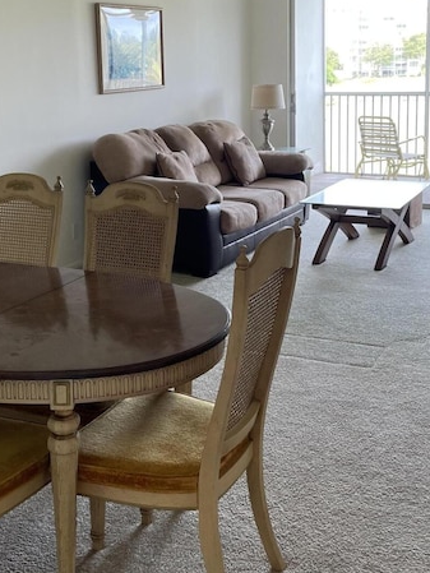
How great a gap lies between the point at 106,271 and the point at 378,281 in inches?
105

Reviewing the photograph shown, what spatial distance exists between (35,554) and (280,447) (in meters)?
0.99

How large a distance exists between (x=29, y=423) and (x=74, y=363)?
45 cm

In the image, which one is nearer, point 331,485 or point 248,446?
point 248,446

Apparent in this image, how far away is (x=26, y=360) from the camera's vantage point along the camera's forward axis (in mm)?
1988

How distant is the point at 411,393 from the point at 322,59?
254 inches

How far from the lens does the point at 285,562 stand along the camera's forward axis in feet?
7.82

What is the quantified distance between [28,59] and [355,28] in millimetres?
5178

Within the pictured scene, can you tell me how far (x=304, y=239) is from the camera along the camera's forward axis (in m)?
6.42

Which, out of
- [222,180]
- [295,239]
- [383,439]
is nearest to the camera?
[295,239]

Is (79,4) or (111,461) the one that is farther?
(79,4)

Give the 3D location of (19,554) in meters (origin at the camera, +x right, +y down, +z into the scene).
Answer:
(-0.58, 0.79, 2.46)

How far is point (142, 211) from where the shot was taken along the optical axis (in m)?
2.90

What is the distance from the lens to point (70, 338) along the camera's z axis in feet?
7.00

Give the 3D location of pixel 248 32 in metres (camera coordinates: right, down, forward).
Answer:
(0.34, -2.63, 7.92)

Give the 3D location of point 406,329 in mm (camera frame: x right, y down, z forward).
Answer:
(1023, 227, 4231)

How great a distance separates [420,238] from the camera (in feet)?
20.6

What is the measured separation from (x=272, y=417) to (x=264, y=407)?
42.0 inches

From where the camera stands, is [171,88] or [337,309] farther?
[171,88]

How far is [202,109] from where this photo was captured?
7.21 m

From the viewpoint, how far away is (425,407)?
10.9 feet

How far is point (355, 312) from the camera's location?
4539mm

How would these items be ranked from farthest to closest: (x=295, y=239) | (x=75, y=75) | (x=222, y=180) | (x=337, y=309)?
(x=222, y=180) > (x=75, y=75) > (x=337, y=309) > (x=295, y=239)
